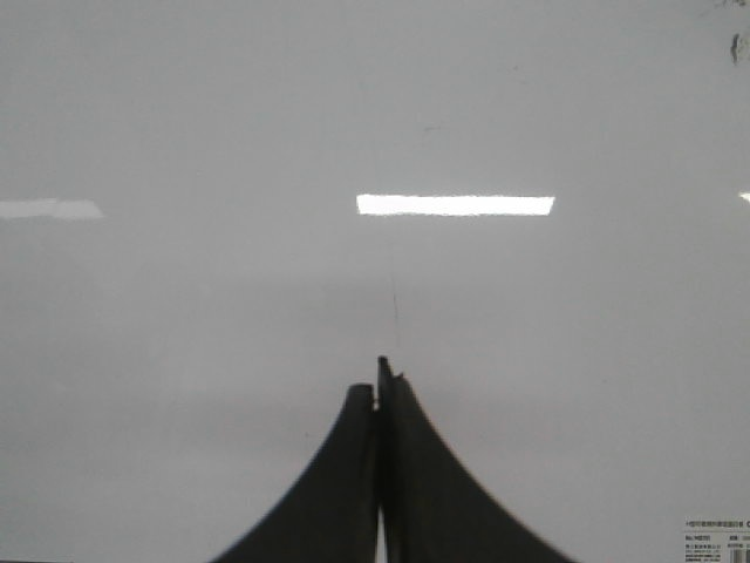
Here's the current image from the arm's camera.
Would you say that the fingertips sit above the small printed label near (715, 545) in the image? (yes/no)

yes

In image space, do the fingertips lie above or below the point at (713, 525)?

above

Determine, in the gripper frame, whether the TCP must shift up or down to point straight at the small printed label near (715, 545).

down

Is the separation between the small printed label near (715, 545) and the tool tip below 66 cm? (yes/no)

yes

